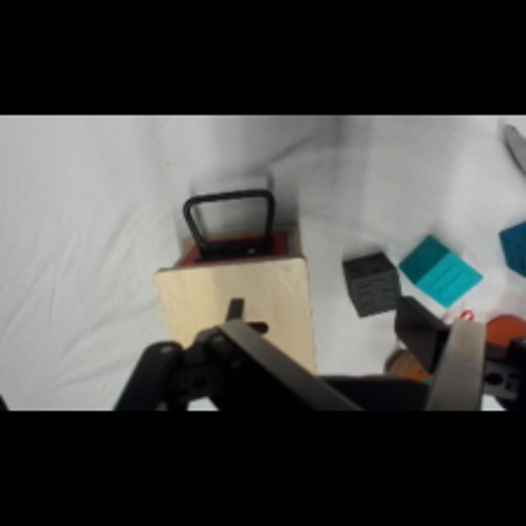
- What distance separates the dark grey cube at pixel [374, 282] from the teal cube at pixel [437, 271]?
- 7.4 centimeters
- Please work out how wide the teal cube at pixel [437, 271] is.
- 5.2 centimeters
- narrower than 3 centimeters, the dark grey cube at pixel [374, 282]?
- Nope
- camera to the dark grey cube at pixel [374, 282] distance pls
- 34.6 centimeters
